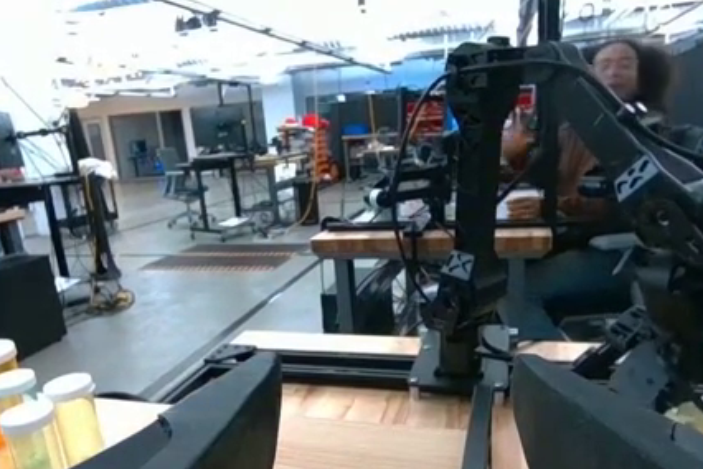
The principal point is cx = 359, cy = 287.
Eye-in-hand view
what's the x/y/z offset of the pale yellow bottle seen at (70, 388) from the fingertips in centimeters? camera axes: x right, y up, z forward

-18.2, -4.2, 20.6

